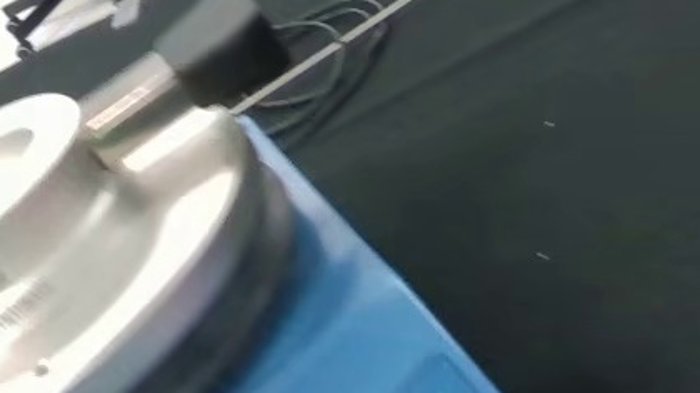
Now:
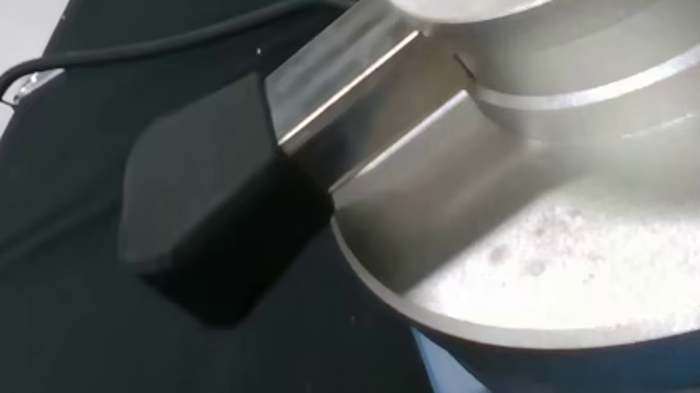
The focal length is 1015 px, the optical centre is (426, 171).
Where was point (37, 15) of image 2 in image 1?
out of view
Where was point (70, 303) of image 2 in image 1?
out of view
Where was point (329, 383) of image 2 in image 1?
out of view
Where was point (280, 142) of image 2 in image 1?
out of view
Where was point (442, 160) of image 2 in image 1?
out of view
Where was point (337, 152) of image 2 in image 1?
out of view
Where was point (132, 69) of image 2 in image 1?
out of view
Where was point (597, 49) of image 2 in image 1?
out of view
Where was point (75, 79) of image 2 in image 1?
out of view
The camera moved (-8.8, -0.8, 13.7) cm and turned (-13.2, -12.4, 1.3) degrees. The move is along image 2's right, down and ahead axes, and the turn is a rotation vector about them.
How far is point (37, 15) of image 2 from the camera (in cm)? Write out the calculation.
Same point in image 1: out of view, so can't triangulate
Depth by eye ≈ 371.1 cm
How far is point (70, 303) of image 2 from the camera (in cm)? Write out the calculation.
Same point in image 1: out of view, so can't triangulate
Depth by eye ≈ 42.5 cm
